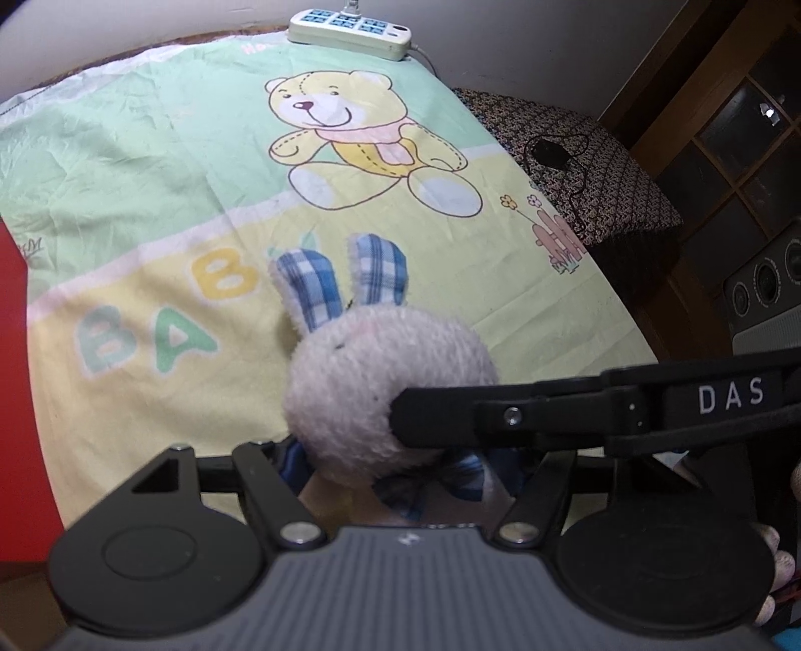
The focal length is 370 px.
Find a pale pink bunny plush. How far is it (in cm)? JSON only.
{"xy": [354, 360], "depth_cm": 12.5}
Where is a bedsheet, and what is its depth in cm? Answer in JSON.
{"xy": [156, 177], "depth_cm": 21.4}
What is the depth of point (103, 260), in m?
0.175
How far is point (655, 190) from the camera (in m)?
0.901
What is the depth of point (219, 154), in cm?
24.3
